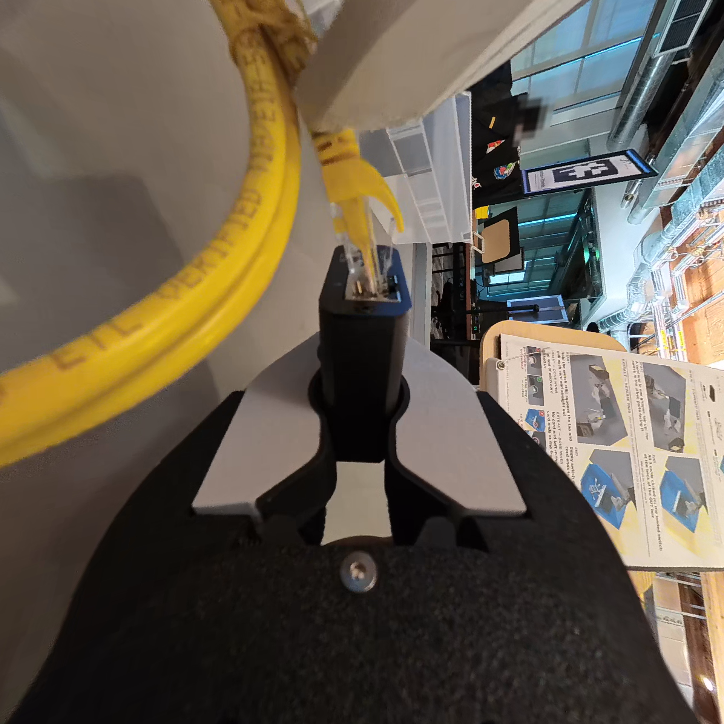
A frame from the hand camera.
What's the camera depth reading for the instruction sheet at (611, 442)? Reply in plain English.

The photo places the instruction sheet at (611, 442) at a depth of 41.4 cm.

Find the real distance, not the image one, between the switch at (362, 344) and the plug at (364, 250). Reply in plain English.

The distance of the switch at (362, 344) from the plug at (364, 250) is about 2.1 cm.

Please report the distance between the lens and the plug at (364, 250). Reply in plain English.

The plug at (364, 250) is at a depth of 6.7 cm.

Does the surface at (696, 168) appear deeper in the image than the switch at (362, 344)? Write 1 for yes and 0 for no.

1

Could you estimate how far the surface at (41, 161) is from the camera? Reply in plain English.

In this image, the depth of the surface at (41, 161) is roughly 9.0 cm.

